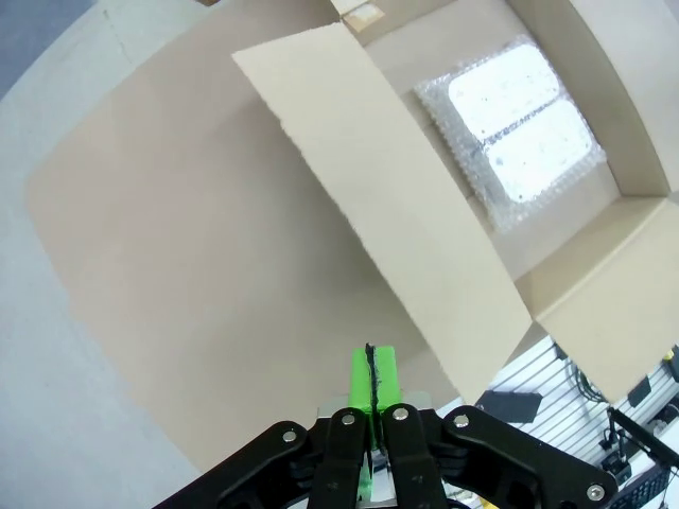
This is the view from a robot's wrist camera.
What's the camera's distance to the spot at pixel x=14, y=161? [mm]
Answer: I'd say 1238 millimeters.
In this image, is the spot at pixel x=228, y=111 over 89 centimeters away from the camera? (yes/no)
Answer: no
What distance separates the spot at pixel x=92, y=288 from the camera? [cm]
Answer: 44.7 centimeters or so.
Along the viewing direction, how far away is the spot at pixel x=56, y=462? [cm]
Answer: 143.0 centimeters or so.
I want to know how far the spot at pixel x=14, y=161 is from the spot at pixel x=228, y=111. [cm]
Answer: They're about 157.5 centimeters apart.
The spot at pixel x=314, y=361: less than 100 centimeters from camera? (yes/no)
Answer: yes
